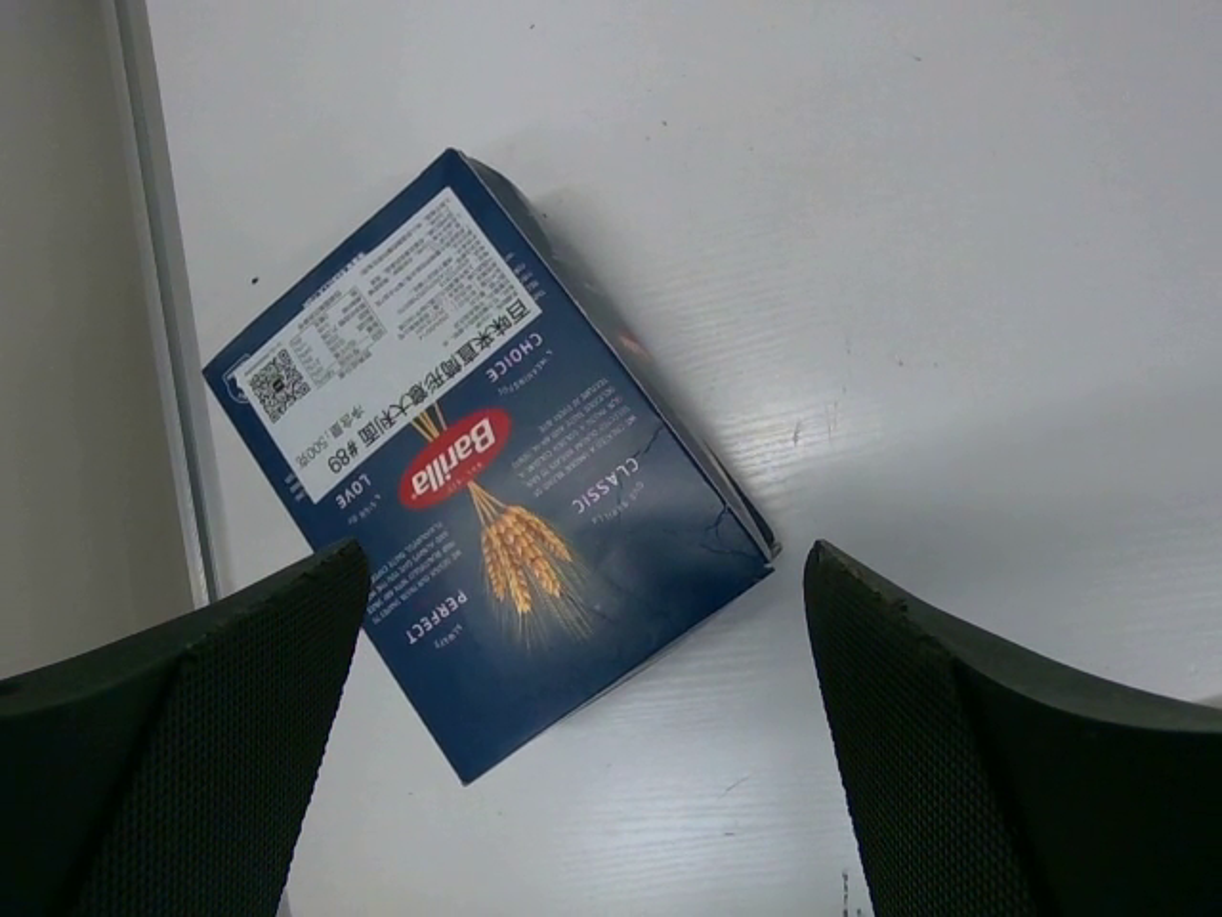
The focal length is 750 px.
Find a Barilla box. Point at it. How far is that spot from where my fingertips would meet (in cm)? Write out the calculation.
Where the fingertips would meet: at (580, 549), depth ≈ 14.9 cm
Barilla box: at (443, 400), depth ≈ 27.1 cm
Ahead = object depth − fingertip depth = 27.1 − 14.9 = 12.2 cm
Right of the fingertips ≈ -5.4 cm
Down from the fingertips ≈ -4.0 cm
Straight-line distance = √(ahead² + right² + down²) = √(12.2² + (-5.4)² + (-4.0)²) = 13.9 cm
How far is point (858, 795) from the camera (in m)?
0.114
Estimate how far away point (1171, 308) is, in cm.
27.9
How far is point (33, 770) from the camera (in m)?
0.064
